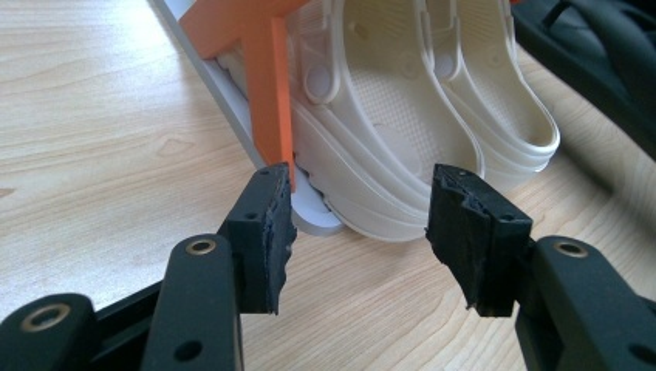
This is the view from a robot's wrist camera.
range offset the spot at pixel 22,45 behind the spot at pixel 45,192: 3 centimeters
the spot at pixel 523,84 z distance from camera: 26 centimeters
measured distance the spot at pixel 503,353 to the spot at pixel 22,45: 34 centimeters
sensor-to-spot at pixel 503,353 distance: 21 centimeters
farther of the spot at pixel 460,328 and the spot at pixel 613,105: the spot at pixel 613,105
distance from camera to the spot at pixel 82,235: 15 centimeters
range the spot at pixel 523,84 to the spot at pixel 460,328: 19 centimeters
line length the spot at pixel 82,235 to the spot at pixel 613,105: 42 centimeters
